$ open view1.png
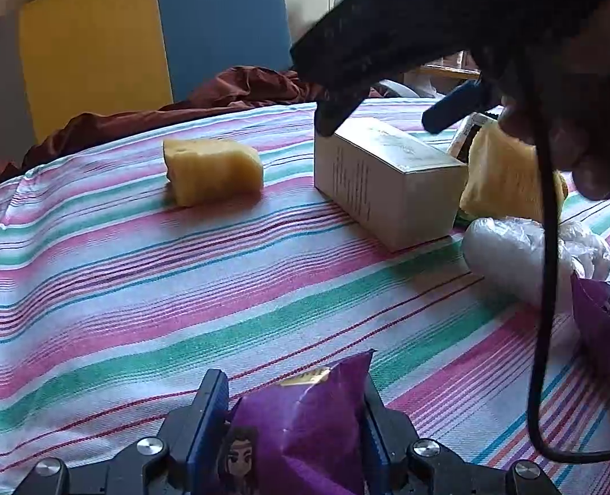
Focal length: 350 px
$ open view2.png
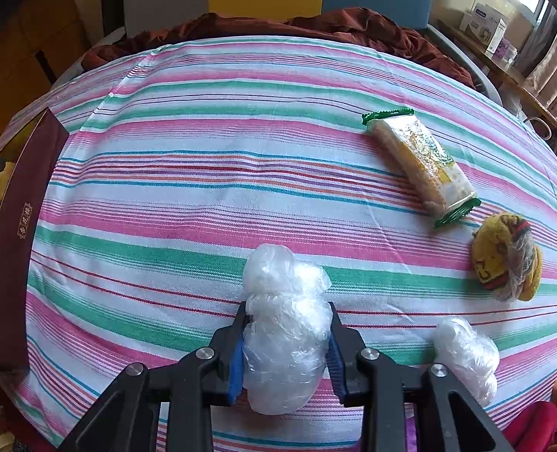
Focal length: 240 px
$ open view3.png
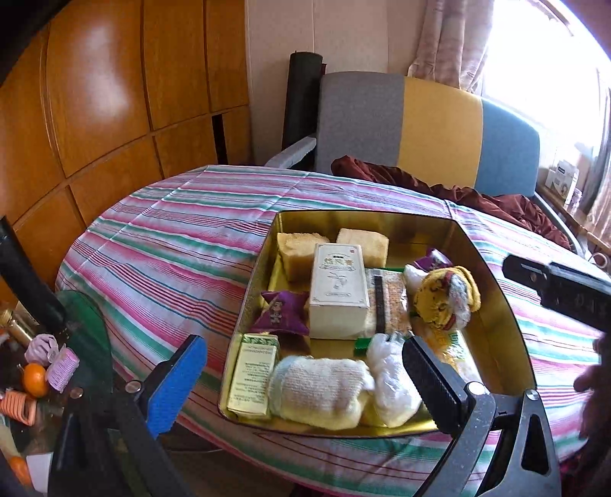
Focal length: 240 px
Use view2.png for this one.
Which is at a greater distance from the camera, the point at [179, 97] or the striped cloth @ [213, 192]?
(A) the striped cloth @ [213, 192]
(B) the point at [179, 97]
B
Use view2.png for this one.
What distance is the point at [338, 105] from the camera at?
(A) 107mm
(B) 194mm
B
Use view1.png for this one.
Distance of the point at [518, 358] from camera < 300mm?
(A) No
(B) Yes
B
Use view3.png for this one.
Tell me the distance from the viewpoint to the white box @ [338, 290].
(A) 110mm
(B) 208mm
B
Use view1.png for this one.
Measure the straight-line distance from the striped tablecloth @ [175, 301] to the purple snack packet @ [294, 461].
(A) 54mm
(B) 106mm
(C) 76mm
B
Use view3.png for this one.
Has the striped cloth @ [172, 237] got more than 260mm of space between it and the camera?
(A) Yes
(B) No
A
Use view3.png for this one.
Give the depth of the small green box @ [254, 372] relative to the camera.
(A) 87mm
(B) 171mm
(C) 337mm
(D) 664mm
B
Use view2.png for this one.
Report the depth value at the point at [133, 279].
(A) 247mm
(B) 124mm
B
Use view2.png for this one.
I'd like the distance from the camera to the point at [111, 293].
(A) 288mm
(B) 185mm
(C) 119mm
C
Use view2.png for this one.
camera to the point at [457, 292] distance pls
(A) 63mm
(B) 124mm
B
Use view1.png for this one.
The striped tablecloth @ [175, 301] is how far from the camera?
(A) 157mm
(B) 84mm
A
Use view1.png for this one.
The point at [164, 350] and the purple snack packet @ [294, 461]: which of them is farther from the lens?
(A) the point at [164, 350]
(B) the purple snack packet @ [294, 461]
A
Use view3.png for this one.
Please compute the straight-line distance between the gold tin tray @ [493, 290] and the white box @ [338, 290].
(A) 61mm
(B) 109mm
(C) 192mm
C
